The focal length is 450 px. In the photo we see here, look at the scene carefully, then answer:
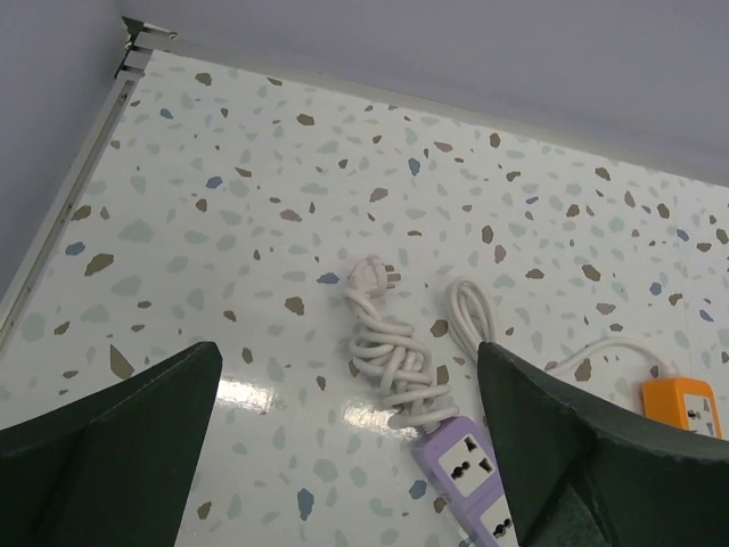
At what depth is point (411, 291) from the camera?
0.411 metres

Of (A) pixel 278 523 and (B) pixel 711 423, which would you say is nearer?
(A) pixel 278 523

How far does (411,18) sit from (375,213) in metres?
0.192

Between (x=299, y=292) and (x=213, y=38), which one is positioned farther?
(x=213, y=38)

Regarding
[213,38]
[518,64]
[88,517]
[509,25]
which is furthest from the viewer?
[213,38]

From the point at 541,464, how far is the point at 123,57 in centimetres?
57.0

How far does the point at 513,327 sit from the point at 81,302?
1.237 feet

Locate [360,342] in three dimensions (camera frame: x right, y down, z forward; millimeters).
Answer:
(-9, 54, 367)

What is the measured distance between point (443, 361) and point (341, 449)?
0.115 meters

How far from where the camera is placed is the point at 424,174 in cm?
46.0

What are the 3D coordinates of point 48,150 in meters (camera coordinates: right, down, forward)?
(-0.303, -0.118, 0.410)

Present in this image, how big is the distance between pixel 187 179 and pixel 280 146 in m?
0.096

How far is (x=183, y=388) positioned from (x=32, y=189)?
39.3 centimetres

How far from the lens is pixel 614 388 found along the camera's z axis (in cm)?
40.5

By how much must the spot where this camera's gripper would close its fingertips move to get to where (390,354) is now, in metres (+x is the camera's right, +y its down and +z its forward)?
(0.022, 0.036, 0.197)

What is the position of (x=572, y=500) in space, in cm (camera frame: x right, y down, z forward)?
(3.7, 4.1, 8.1)

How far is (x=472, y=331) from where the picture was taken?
14.90 inches

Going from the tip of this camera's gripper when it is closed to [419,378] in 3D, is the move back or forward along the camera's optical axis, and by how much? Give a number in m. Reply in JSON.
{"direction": "forward", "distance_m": 0.192}

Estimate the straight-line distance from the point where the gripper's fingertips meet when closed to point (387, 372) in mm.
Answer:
191

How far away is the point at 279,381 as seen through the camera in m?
0.366

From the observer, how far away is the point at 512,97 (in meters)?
0.484

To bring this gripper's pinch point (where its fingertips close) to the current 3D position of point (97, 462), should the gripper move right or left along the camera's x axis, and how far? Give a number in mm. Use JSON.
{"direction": "left", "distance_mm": 42}

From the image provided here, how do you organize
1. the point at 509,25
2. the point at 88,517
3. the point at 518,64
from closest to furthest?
the point at 88,517 < the point at 509,25 < the point at 518,64

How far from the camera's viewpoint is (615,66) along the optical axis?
0.432 metres

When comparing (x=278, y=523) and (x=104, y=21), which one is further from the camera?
(x=104, y=21)

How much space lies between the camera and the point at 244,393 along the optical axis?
359 millimetres

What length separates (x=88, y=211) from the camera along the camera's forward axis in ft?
1.297
